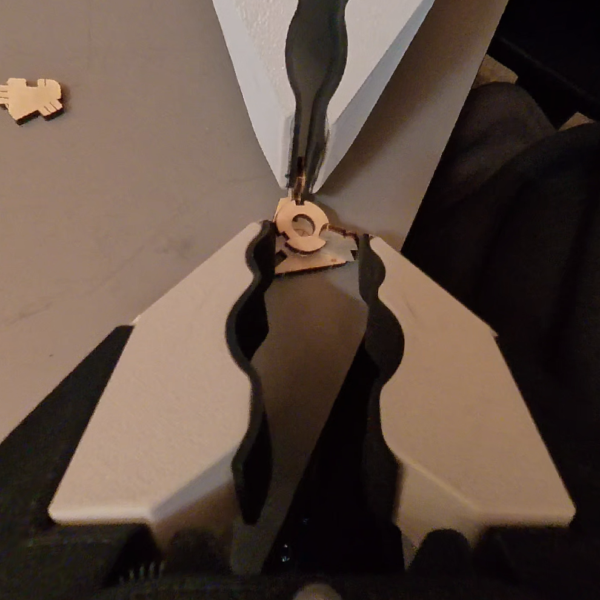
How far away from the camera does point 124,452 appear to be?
7.4 centimetres

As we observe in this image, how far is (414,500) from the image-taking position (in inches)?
2.79

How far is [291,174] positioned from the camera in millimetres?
142

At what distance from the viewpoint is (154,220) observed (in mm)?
150

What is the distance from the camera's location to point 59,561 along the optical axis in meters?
0.06

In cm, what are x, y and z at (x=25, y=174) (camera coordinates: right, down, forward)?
(-7.8, -3.7, 14.3)

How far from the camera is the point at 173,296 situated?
4.20 inches

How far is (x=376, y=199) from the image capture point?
17.5cm

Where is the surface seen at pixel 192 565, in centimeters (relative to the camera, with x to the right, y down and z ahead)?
(-1.2, 3.1, 5.9)

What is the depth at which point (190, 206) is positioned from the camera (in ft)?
0.51

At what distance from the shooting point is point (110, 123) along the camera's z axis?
0.15m
